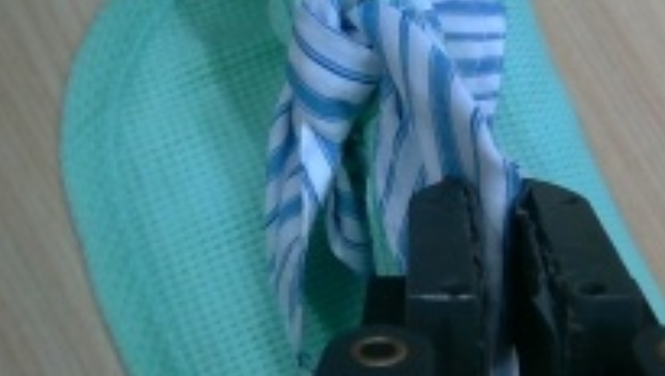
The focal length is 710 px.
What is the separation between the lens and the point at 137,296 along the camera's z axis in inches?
6.55

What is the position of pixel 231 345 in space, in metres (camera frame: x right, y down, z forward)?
(-0.022, 0.036, 0.165)

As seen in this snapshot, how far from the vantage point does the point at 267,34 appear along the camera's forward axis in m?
0.193

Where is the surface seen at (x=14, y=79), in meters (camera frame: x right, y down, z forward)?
(-0.076, -0.026, 0.183)

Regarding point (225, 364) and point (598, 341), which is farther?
point (225, 364)

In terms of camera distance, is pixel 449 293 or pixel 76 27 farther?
pixel 76 27

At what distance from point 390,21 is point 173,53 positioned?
0.108 metres

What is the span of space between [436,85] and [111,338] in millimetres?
108

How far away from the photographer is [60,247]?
17.0cm

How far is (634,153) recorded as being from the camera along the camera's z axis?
19.8 centimetres

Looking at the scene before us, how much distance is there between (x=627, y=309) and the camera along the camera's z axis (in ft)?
0.222

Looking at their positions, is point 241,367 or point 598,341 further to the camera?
point 241,367

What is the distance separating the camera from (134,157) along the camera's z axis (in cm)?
17.8

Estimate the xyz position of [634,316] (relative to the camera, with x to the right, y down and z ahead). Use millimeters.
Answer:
(31, 13, 68)

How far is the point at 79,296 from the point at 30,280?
0.43 inches

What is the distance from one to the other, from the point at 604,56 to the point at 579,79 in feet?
0.044

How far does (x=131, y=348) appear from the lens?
0.162 meters

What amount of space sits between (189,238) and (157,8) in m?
0.064

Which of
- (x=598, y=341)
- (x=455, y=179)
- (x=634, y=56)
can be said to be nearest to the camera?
(x=598, y=341)

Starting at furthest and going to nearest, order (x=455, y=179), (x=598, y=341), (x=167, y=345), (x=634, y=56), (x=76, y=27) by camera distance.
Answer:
(x=634, y=56), (x=76, y=27), (x=167, y=345), (x=455, y=179), (x=598, y=341)

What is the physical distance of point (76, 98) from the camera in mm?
181

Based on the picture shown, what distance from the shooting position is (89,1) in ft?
0.633

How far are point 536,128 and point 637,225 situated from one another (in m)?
0.040
